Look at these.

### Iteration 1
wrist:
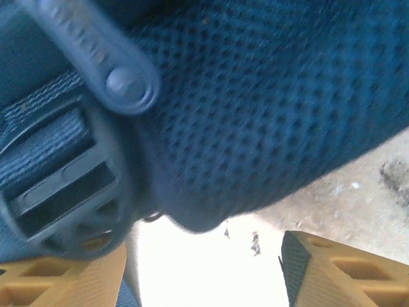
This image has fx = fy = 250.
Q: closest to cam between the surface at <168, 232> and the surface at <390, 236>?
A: the surface at <390, 236>
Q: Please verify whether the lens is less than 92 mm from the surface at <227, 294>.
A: no
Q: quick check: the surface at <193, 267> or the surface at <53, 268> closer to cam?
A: the surface at <53, 268>

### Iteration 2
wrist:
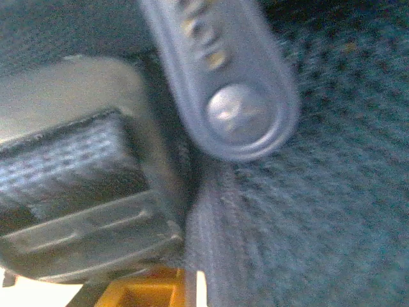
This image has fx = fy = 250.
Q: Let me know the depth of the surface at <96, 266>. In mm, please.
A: roughly 65 mm
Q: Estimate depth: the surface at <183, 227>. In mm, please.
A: roughly 72 mm

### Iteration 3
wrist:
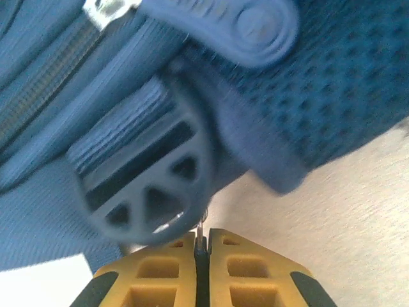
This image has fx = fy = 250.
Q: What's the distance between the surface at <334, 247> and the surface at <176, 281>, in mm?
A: roughly 61 mm

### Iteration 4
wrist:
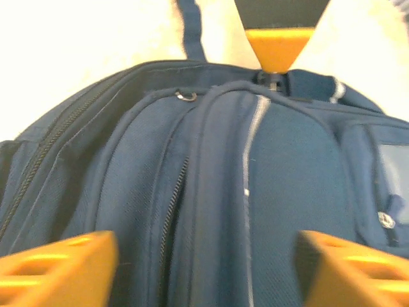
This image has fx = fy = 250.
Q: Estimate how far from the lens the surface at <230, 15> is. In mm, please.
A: roughly 294 mm
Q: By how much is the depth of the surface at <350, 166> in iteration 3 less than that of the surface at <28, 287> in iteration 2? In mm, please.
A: 78 mm
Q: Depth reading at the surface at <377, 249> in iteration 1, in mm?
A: roughly 112 mm

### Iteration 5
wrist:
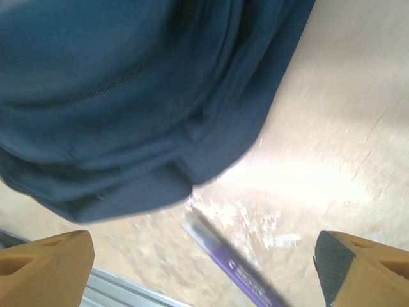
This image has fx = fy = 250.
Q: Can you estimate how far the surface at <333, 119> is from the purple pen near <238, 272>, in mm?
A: roughly 140 mm

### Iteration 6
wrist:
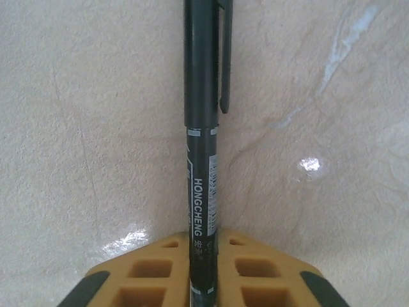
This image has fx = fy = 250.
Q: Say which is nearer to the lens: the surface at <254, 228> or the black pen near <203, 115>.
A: the black pen near <203, 115>
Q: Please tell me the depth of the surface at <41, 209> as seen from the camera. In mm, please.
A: roughly 93 mm
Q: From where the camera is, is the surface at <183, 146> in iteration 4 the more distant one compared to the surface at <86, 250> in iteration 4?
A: yes
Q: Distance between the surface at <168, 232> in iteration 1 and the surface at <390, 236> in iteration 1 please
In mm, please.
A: roughly 113 mm
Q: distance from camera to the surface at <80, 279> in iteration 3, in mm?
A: roughly 128 mm
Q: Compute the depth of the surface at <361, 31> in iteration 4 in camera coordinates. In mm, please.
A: roughly 444 mm
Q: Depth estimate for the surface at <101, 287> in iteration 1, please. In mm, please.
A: roughly 73 mm
